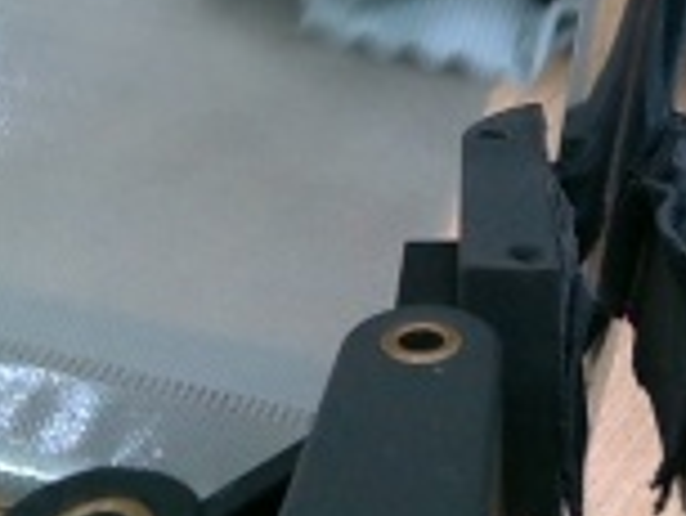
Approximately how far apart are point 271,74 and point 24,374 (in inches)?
4.02

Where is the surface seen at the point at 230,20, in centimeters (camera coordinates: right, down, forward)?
(-3.0, -6.5, 27.0)

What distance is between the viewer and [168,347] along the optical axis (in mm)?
192

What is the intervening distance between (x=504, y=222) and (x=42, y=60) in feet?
0.645

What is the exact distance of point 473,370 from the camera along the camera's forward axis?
72 mm

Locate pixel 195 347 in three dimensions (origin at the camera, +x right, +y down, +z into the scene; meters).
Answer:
(-0.027, 0.017, 0.192)

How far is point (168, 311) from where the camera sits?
19.8 centimetres

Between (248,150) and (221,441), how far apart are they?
0.258 feet

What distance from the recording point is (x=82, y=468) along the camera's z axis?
177 mm

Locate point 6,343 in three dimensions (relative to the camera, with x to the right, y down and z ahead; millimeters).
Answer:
(-61, 15, 193)

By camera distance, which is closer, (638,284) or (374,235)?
(638,284)

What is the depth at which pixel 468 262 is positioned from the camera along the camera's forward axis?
0.264 feet

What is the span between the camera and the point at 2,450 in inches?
6.96

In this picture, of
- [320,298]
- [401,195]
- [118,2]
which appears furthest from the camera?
[118,2]

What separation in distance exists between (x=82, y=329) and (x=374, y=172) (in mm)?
72

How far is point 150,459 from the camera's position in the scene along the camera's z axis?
17.5 cm

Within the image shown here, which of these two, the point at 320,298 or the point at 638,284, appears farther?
the point at 320,298

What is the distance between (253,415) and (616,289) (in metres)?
0.094

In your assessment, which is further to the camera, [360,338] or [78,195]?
[78,195]

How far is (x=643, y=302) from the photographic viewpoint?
0.313ft

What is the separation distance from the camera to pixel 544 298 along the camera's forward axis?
79 millimetres

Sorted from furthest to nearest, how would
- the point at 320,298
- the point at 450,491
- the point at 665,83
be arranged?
1. the point at 320,298
2. the point at 665,83
3. the point at 450,491

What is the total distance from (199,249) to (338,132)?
49 mm
